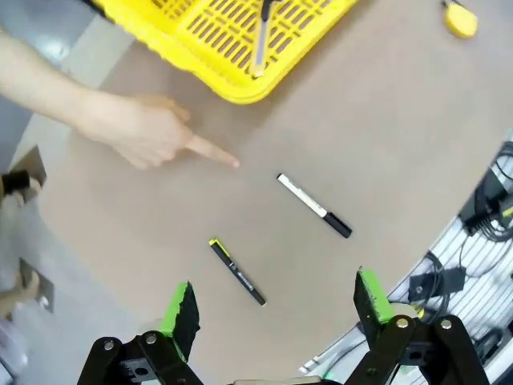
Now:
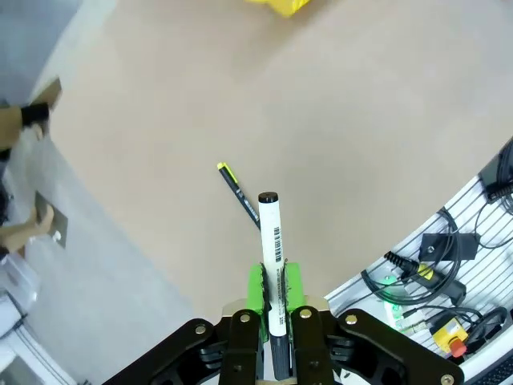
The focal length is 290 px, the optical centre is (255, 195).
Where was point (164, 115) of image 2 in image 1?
[152, 194]
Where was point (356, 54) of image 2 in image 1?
[332, 123]
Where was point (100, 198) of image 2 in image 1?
[94, 275]
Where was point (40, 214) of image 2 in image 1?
[25, 280]
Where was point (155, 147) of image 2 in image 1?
[146, 226]
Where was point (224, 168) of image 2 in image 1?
[215, 243]
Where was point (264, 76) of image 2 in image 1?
[246, 153]
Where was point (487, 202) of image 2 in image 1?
[468, 235]
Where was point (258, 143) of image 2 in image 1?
[246, 217]
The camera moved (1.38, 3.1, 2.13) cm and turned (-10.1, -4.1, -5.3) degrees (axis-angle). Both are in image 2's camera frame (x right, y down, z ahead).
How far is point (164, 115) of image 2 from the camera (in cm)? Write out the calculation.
In image 1: (152, 194)
Lens distortion: too large to triangulate
Depth by eye: about 42.1 cm
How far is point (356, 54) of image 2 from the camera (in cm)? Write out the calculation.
In image 1: (332, 123)
Lens distortion: too large to triangulate
Depth by eye: about 34.2 cm
